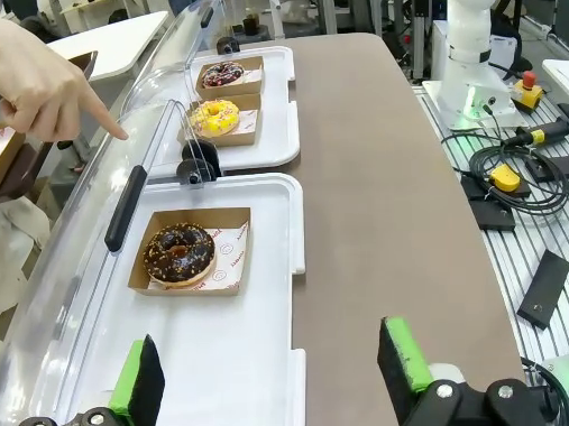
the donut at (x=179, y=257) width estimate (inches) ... 3.6
